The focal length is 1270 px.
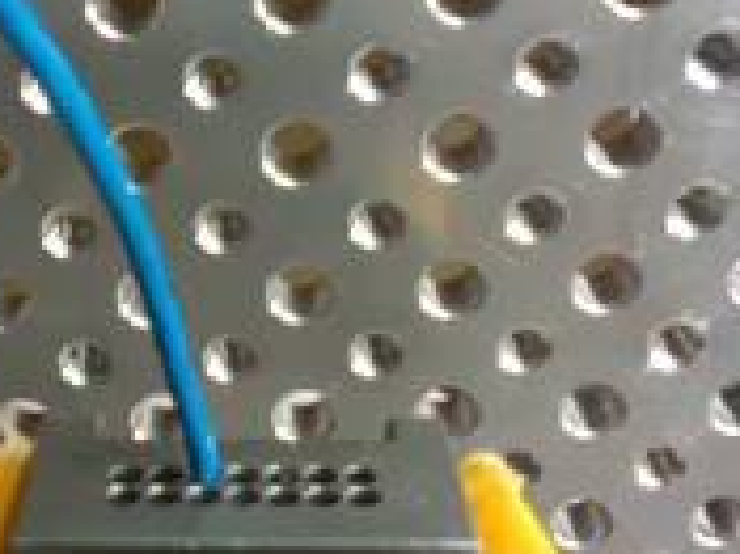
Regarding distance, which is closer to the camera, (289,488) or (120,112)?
(289,488)

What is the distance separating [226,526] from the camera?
0.104 metres

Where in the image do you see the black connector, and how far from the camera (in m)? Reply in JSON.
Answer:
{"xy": [247, 518], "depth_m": 0.105}

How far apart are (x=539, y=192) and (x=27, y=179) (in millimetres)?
65

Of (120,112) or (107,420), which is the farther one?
(107,420)

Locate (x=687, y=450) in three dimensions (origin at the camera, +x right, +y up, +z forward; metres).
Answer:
(0.044, -0.025, 0.186)

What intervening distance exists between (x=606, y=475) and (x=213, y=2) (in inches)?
3.48

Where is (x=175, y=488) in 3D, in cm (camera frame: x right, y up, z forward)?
(-1.7, -1.8, 10.8)

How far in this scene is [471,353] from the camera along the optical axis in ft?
0.576

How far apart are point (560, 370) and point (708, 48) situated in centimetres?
4.6

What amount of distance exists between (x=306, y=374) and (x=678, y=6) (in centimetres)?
6.6

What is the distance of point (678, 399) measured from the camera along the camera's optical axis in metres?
0.182

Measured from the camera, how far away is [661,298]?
0.570 ft

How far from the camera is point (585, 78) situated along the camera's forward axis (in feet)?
0.520

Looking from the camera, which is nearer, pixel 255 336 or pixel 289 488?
pixel 289 488

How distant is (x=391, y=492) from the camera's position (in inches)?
4.32

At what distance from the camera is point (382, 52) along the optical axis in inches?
6.22

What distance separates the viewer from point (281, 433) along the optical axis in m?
0.180

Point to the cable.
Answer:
(69, 112)
